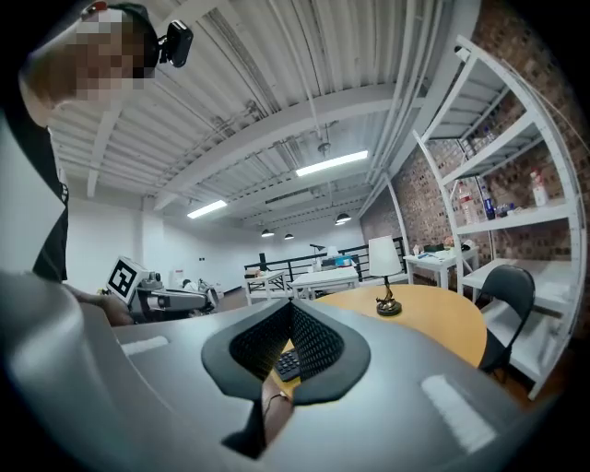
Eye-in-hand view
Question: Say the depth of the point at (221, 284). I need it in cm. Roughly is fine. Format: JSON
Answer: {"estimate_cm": 467}

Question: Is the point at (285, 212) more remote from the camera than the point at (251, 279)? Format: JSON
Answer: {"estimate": true}

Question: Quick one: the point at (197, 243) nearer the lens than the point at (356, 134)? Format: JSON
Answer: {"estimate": false}

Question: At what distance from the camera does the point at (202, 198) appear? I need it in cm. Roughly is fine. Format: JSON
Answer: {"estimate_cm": 356}

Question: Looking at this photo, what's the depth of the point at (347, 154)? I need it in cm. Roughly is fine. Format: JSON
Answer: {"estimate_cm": 195}

